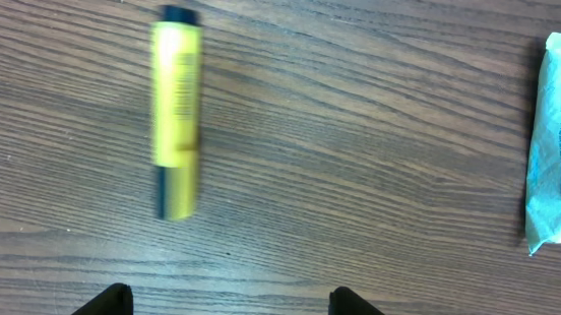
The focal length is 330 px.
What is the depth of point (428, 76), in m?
0.19
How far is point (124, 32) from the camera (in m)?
0.19
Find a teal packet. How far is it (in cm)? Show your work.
Position in the image: (545, 161)
Opposite edges: (543, 57), (543, 243)
Apparent size = 243 − 57 = 186 px
Real size ≈ 10.8 cm
Depth = focal length × real size / apparent size = 330 × 10.8 / 186 = 19.2 cm
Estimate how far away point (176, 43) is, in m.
0.18
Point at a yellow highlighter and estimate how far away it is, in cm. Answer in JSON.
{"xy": [177, 30], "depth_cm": 18.1}
